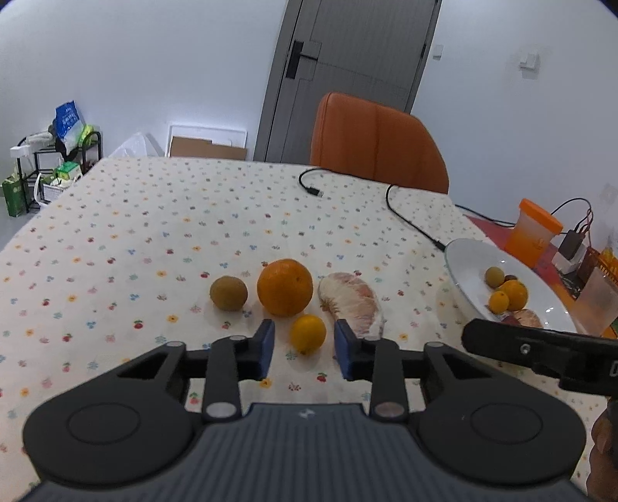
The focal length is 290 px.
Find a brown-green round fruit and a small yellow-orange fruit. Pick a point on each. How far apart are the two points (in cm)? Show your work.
Brown-green round fruit: at (229, 294), depth ≈ 19.6 cm
Small yellow-orange fruit: at (308, 334), depth ≈ 18.2 cm
Gap across the image ≈ 6.1 cm
Depth gap = 19.6 − 18.2 = 1.4 cm
Straight-line distance = √(gap across the image² + depth gap²) = √(6.1² + 1.4²) = 6.3 cm
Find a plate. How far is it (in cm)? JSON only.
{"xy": [464, 267], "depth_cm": 30.6}
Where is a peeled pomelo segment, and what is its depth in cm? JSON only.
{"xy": [353, 305], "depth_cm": 21.8}
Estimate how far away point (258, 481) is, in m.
0.039
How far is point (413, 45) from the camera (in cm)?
131.4
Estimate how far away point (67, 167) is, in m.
1.106
